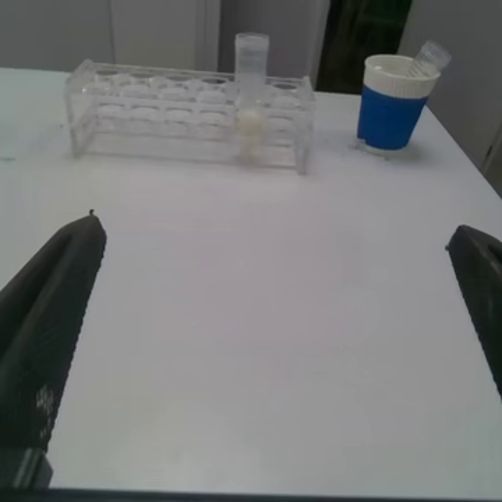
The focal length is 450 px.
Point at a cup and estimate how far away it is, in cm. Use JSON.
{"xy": [396, 92], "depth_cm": 45.7}
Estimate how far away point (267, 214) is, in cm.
40.1
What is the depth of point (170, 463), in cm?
22.5
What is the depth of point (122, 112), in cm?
46.3
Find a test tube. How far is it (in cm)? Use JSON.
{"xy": [432, 57], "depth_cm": 46.9}
